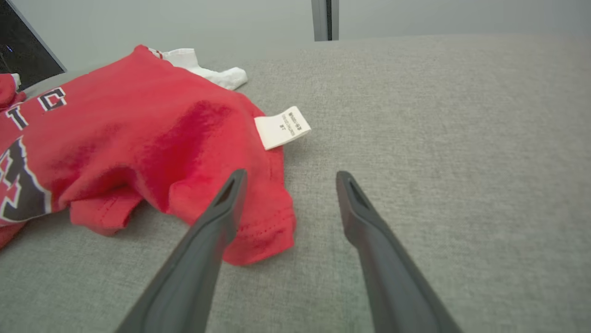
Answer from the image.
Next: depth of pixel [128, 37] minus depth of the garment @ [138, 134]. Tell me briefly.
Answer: 0.57 meters behind.
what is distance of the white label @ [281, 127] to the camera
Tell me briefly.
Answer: Somewhere near 0.14 meters.
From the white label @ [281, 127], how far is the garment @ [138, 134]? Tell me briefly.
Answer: approx 0.08 meters
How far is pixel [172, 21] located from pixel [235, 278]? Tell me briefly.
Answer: I get 0.75 meters.
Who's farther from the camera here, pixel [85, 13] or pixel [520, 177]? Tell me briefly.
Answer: Looks like pixel [85, 13].
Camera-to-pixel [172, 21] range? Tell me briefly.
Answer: Roughly 0.62 meters.
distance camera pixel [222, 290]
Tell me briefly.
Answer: The camera is 0.11 meters from pixel [222, 290].
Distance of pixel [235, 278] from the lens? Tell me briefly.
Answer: I'd estimate 0.12 meters.
